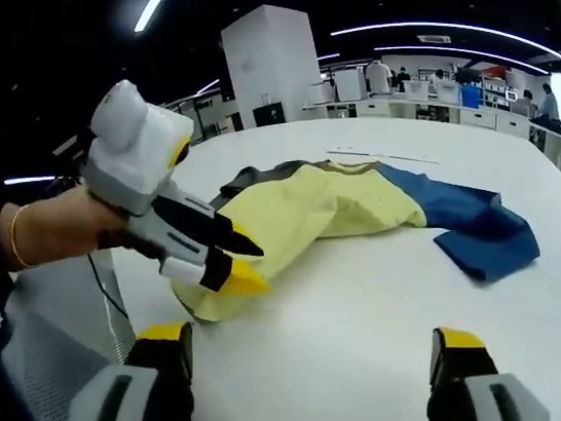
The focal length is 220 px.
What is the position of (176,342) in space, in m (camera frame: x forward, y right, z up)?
(0.075, -0.048, -0.056)

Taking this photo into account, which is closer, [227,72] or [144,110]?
[144,110]

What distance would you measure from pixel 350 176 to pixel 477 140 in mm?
551

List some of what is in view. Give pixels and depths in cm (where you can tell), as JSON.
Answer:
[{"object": "bracelet", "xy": [12, 233]}, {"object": "white pillar", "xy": [271, 67], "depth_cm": 247.3}, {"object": "garment", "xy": [307, 211]}, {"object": "blue sleeve", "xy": [482, 231], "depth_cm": 17.2}]

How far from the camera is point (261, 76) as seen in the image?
2.64 metres

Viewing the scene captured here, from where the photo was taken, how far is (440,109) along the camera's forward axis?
10.726ft

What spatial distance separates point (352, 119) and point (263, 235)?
3.150 feet

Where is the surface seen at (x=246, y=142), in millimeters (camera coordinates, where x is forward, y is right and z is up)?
(1061, -180, 348)

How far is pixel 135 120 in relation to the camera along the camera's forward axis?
103 millimetres

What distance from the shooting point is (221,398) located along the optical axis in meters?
0.12

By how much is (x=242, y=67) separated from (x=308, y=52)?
1.02m

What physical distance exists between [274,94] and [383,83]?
241.5 centimetres

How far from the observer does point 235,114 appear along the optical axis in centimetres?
349.1

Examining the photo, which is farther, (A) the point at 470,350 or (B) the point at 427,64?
(B) the point at 427,64

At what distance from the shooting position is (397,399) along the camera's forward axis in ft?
0.28

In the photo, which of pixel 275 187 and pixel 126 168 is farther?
pixel 275 187

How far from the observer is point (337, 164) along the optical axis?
0.45 m

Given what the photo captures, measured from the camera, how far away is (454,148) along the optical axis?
433mm
